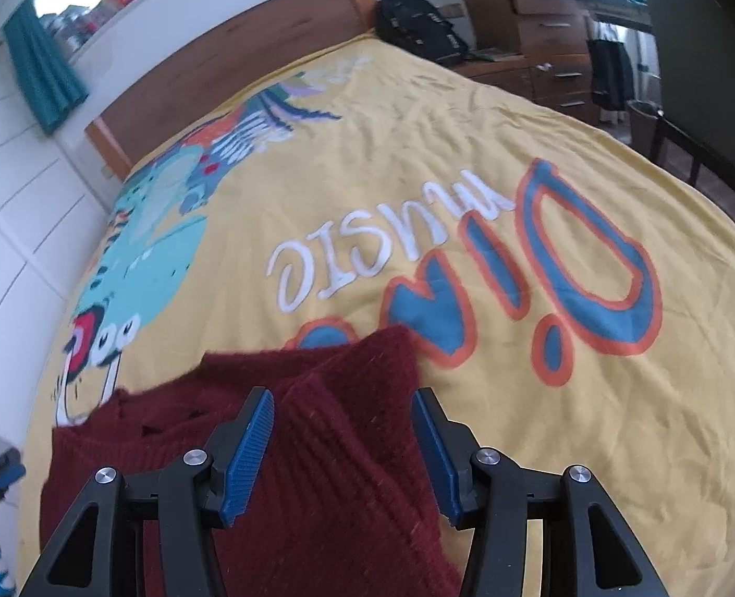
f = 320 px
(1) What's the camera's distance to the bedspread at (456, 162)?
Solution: Depth: 15.4 in.
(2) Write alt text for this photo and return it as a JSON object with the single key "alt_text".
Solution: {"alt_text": "A two-fingered gripper over a dark red knitted garment on a bed with a yellow cartoon-print cover."}
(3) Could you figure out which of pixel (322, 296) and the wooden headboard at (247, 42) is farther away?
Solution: That would be the wooden headboard at (247, 42).
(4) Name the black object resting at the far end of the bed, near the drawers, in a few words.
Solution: a black backpack
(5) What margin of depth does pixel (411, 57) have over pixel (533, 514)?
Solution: 33.2 in more distance.
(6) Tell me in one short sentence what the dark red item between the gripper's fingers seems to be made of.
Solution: It seems to be made of a soft knitted fabric.
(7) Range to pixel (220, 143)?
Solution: About 35.7 in from the camera.
